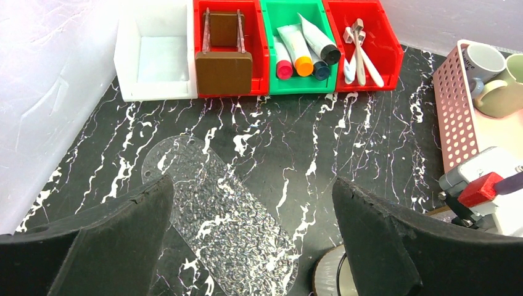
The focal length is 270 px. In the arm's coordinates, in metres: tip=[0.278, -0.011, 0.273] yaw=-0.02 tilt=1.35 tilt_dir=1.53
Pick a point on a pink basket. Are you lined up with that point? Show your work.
Pink basket: at (473, 132)
Going straight down, the gripper lands at: (236, 244)
Gap right in the picture ≈ 0.352 m
Gap up in the picture ≈ 0.157 m
Picture right, in the arm's axes = (cos(yaw), sin(yaw)) = (cos(-0.02), sin(-0.02)) = (1.000, -0.020)
Picture up, in the arm's axes = (-sin(yaw), cos(yaw)) = (0.020, 1.000)
Move = gap right * picture right + gap up * picture up = 0.352 * (1.000, -0.020) + 0.157 * (0.020, 1.000) = (0.355, 0.150) m
Target = tip + move = (0.278, -0.011) + (0.355, 0.150) = (0.633, 0.139) m
Length of the move = sqrt(0.355^2 + 0.150^2) = 0.385 m
Lined up (within 0.02 m)? 0.385 >= 0.02, so no
